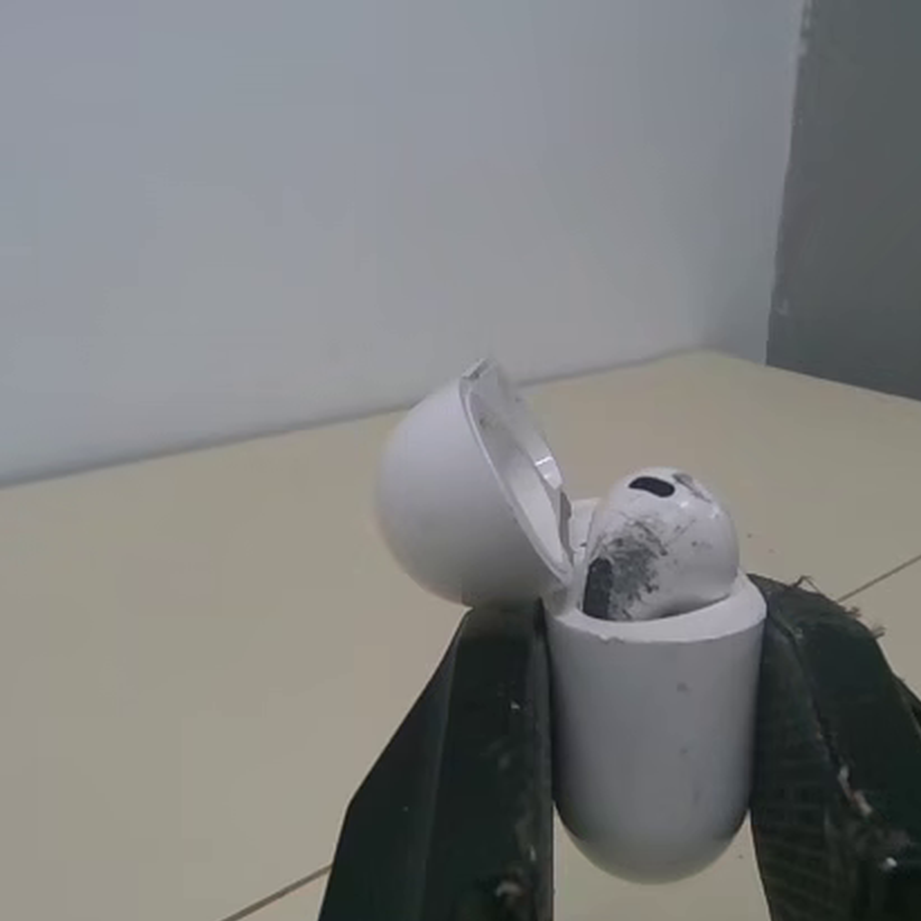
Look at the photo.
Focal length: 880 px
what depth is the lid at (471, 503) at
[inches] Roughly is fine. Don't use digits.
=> three inches
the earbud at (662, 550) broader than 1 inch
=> no
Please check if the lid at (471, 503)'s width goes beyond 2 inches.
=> no
